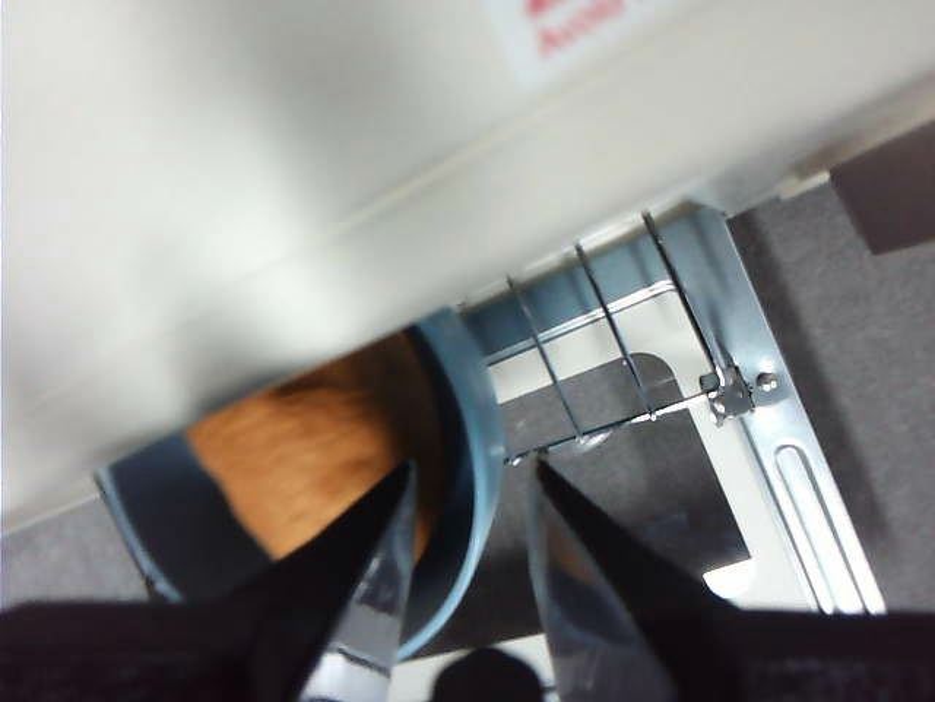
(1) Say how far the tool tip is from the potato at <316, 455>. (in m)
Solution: 0.047
